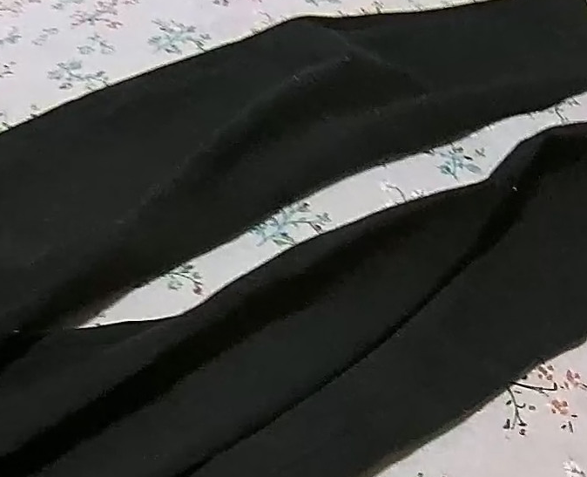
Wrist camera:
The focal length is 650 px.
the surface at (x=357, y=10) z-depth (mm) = 507
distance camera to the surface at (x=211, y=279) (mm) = 357
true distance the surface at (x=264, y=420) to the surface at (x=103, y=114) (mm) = 241
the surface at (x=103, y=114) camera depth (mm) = 423
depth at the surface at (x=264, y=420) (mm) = 298
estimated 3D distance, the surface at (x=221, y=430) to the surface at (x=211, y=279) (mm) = 93
